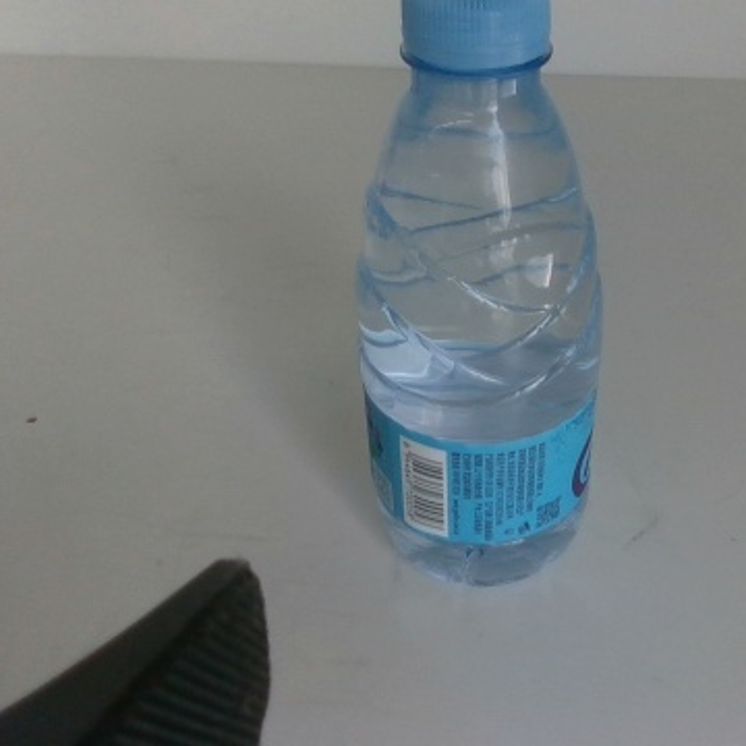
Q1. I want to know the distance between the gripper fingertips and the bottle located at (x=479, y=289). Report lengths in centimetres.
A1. 11.3

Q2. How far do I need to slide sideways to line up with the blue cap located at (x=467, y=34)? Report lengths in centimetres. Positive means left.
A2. +1.5

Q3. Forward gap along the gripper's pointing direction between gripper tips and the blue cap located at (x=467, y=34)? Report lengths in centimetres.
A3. 10.3

